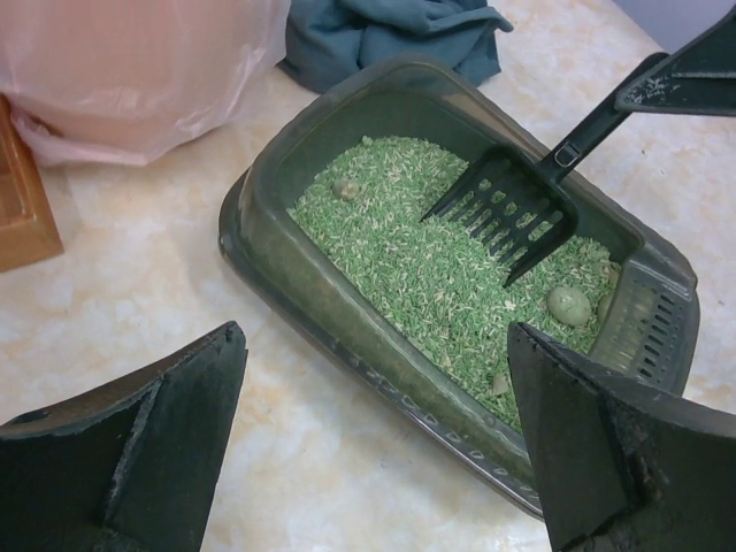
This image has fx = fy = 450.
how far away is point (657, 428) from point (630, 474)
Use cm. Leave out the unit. 1.3
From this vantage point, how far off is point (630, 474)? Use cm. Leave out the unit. 7.8
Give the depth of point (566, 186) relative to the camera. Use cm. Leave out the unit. 37.6
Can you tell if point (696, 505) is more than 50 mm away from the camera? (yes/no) Yes.
